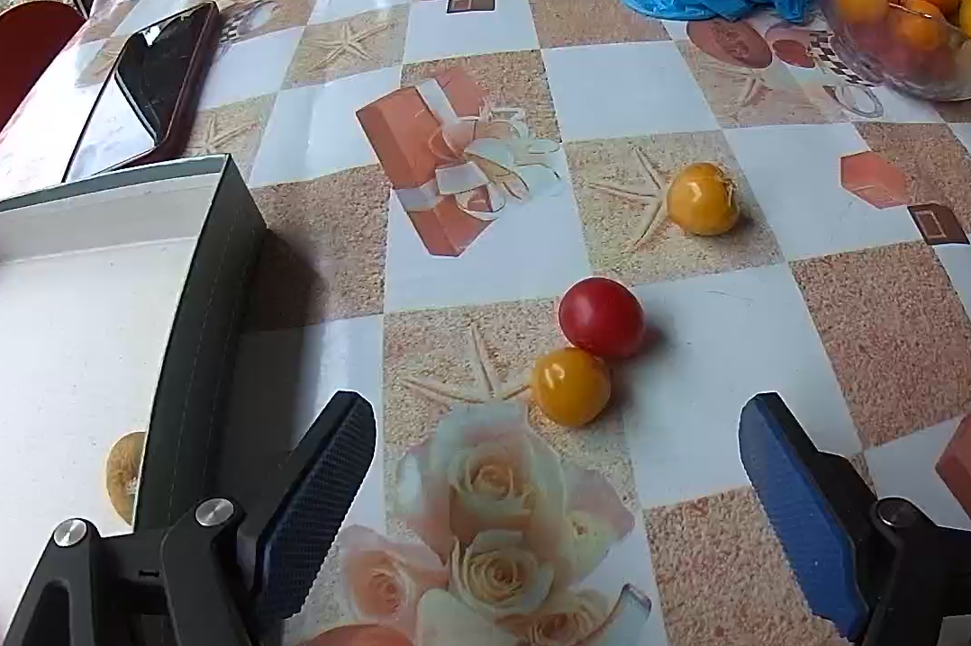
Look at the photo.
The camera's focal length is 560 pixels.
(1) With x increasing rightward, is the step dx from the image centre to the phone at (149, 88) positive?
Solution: No.
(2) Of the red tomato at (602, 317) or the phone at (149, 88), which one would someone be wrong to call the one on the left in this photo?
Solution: The red tomato.
